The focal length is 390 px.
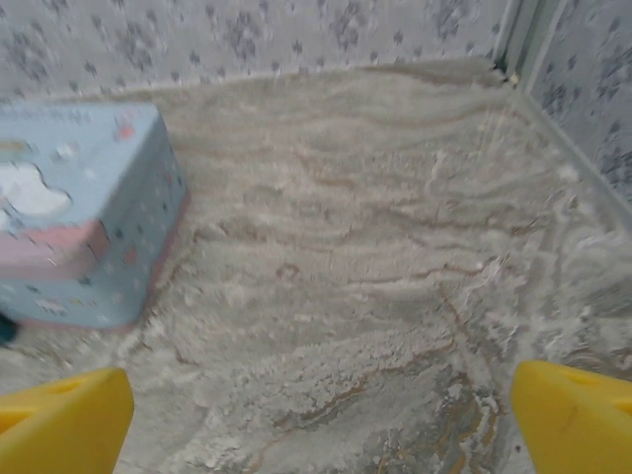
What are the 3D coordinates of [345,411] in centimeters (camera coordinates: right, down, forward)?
(1.4, 8.9, 19.6)

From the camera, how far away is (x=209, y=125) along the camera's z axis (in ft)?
1.208

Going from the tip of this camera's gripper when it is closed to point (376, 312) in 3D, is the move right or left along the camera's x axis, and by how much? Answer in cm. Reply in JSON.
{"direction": "right", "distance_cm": 3.5}

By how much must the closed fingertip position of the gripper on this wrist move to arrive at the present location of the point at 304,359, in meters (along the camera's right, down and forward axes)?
(-0.008, 0.033, 0.121)

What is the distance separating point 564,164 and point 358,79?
217 mm

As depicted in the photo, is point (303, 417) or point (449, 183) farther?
point (449, 183)

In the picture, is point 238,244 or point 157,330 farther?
point 238,244

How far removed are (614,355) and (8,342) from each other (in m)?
0.347

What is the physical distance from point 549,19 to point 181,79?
408mm

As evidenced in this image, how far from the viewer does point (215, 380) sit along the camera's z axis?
0.209 m

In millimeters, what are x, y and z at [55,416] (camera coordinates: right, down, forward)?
(-47, 32, 69)

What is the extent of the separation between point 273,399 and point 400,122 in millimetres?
266

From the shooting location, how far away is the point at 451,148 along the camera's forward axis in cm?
32.9

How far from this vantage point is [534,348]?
21.2 cm

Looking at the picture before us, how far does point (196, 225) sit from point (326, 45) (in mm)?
277

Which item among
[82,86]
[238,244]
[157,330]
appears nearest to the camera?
[157,330]

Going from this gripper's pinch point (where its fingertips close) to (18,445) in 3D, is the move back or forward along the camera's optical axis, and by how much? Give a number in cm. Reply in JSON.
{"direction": "back", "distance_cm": 3.2}

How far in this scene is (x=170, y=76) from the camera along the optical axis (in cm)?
44.1

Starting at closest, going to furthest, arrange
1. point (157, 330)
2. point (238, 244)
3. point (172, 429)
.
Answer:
point (172, 429) < point (157, 330) < point (238, 244)

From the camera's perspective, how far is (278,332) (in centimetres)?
22.6

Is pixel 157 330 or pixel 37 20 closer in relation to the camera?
pixel 157 330

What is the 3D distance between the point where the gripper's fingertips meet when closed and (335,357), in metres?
0.125

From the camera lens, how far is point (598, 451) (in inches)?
2.65

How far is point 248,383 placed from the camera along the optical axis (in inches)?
8.15

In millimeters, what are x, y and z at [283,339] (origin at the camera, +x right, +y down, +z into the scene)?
(-19, 59, 223)

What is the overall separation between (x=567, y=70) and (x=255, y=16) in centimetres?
33.1

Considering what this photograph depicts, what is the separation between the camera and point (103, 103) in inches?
16.13
